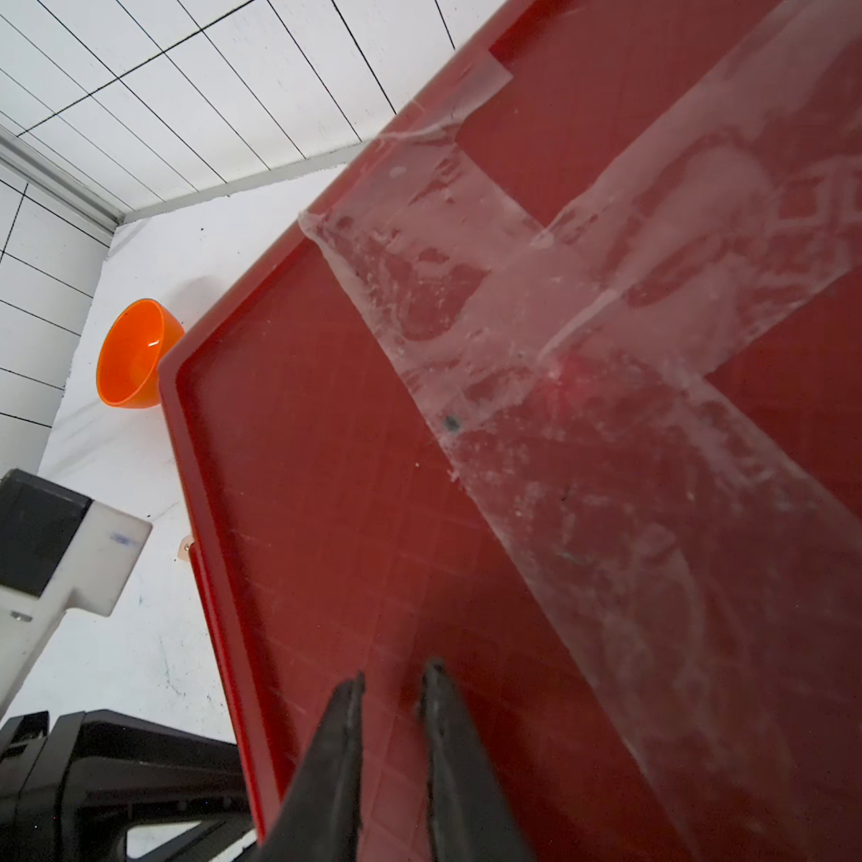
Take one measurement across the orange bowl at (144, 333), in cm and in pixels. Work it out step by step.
Real span ≈ 11.1 cm
Opposite edges: (118, 406), (156, 302)
Span in the image = √((156 - 118)² + (406 - 302)²) = 111 px
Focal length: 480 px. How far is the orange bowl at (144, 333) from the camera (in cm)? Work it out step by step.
Depth = focal length · real span / span in the image = 480 · 11.1 / 111 = 48.0 cm
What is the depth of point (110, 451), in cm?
55.5
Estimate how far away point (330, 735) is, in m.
0.077
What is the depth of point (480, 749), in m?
0.075
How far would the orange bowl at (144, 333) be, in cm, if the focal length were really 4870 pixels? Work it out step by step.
Depth = focal length · real span / span in the image = 4870 · 11.1 / 111 = 487.0 cm
